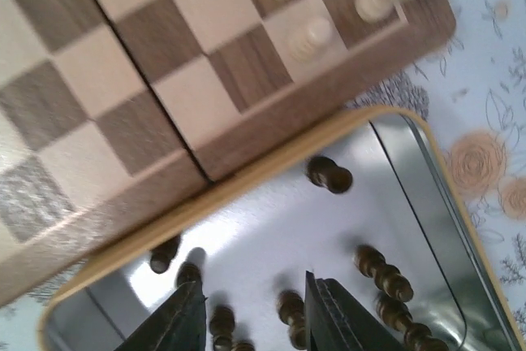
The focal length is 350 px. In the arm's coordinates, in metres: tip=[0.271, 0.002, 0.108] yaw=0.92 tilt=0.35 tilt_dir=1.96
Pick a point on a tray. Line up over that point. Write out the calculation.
Tray: at (269, 229)
Spot straight below the gripper: (232, 212)
Offset right in the image ≈ 0.020 m
Offset up in the image ≈ -0.012 m
Image right, in the arm's axes = (cos(yaw), sin(yaw)) = (cos(0.92), sin(0.92)) = (0.606, 0.796)
Image up, in the arm's axes = (-sin(yaw), cos(yaw)) = (-0.796, 0.606)
Move = offset right × image right + offset up × image up = 0.020 × (0.606, 0.796) + (-0.012) × (-0.796, 0.606) = (0.022, 0.009) m
Goal = tip + move = (0.271, 0.002) + (0.022, 0.009) = (0.293, 0.011) m
Length of the move = √(0.022² + 0.009²) = 0.024 m
Lined up to begin with (within 0.02 m)? 0.024 ≥ 0.02, so no
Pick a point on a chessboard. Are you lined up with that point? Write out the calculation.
Chessboard: at (245, 85)
Spot straight below the gripper: (232, 212)
Offset right in the image ≈ 0.005 m
Offset up in the image ≈ 0.064 m
Image right, in the arm's axes = (cos(yaw), sin(yaw)) = (cos(0.92), sin(0.92)) = (0.606, 0.796)
Image up, in the arm's axes = (-sin(yaw), cos(yaw)) = (-0.796, 0.606)
Move = offset right × image right + offset up × image up = 0.005 × (0.606, 0.796) + 0.064 × (-0.796, 0.606) = (-0.048, 0.043) m
Goal = tip + move = (0.271, 0.002) + (-0.048, 0.043) = (0.223, 0.045) m
Length of the move = √((-0.048)² + 0.043²) = 0.064 m
Lined up (within 0.02 m)? 0.064 ≥ 0.02, so no
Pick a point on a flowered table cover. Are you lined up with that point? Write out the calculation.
Flowered table cover: at (501, 91)
Spot straight below the gripper: (232, 212)
Offset right in the image ≈ 0.161 m
Offset up in the image ≈ 0.065 m
Image right, in the arm's axes = (cos(yaw), sin(yaw)) = (cos(0.92), sin(0.92)) = (0.606, 0.796)
Image up, in the arm's axes = (-sin(yaw), cos(yaw)) = (-0.796, 0.606)
Move = offset right × image right + offset up × image up = 0.161 × (0.606, 0.796) + 0.065 × (-0.796, 0.606) = (0.046, 0.168) m
Goal = tip + move = (0.271, 0.002) + (0.046, 0.168) = (0.317, 0.170) m
Length of the move = √(0.046² + 0.168²) = 0.174 m
Lined up (within 0.02 m)? 0.174 ≥ 0.02, so no
